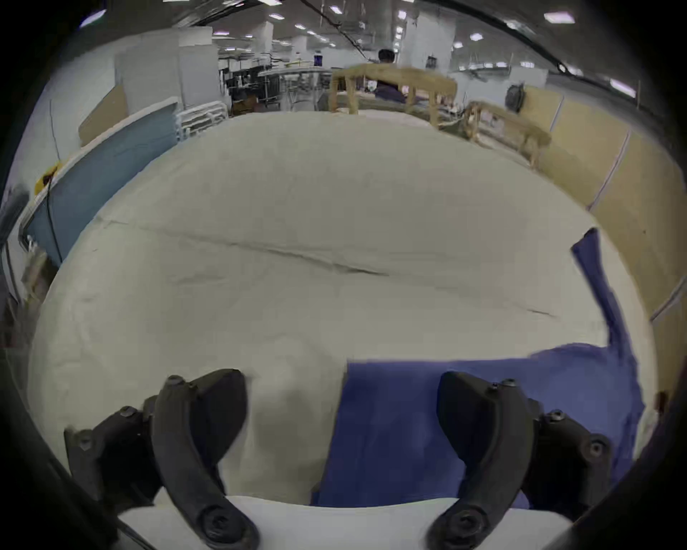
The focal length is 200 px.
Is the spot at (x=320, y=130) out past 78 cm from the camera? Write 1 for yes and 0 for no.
0
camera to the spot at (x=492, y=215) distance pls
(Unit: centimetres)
~21.4 cm
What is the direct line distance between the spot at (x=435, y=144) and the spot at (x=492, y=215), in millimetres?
~279 mm
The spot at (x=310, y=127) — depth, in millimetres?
~395 mm
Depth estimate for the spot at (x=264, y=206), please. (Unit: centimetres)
~19.4 cm
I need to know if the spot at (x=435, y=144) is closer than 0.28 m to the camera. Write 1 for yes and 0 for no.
0
